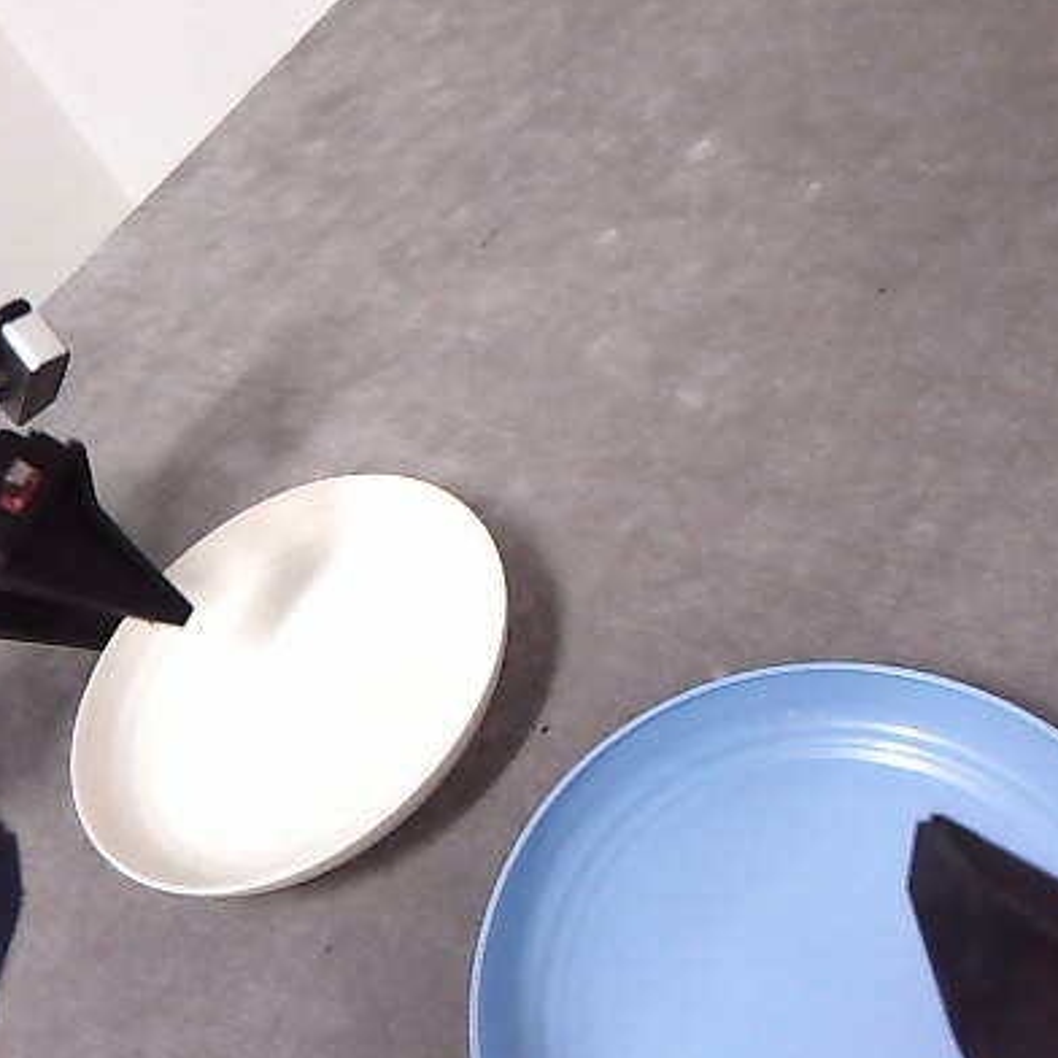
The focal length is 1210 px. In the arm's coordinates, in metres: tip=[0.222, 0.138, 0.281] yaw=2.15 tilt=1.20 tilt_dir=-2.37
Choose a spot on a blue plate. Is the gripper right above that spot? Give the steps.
Blue plate: at (851, 948)
Where the gripper would land: below the picture
Gap right in the picture ≈ 0.006 m
Gap up in the picture ≈ 0.106 m
Picture right, in the arm's axes = (cos(yaw), sin(yaw)) = (cos(2.15), sin(2.15)) = (-0.547, 0.837)
Picture up, in the arm's axes = (-sin(yaw), cos(yaw)) = (-0.837, -0.547)
Move = gap right × picture right + gap up × picture up = 0.006 × (-0.547, 0.837) + 0.106 × (-0.837, -0.547) = (-0.092, -0.053) m
Target = tip + move = (0.222, 0.138) + (-0.092, -0.053) = (0.130, 0.085) m
Length of the move = √((-0.092)² + (-0.053)²) = 0.106 m
Lined up (within 0.02 m)? 0.106 ≥ 0.02, so no
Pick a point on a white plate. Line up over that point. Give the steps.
White plate: at (306, 694)
Where the gripper would land: below the picture
Gap right in the picture ≈ -0.183 m
Gap up in the picture ≈ 0.252 m
Picture right, in the arm's axes = (cos(yaw), sin(yaw)) = (cos(2.15), sin(2.15)) = (-0.547, 0.837)
Picture up, in the arm's axes = (-sin(yaw), cos(yaw)) = (-0.837, -0.547)
Move = gap right × picture right + gap up × picture up = -0.183 × (-0.547, 0.837) + 0.252 × (-0.837, -0.547) = (-0.111, -0.291) m
Target = tip + move = (0.222, 0.138) + (-0.111, -0.291) = (0.111, -0.153) m
Length of the move = √((-0.111)² + (-0.291)²) = 0.311 m
Lined up already (within 0.02 m)? 0.311 ≥ 0.02, so no
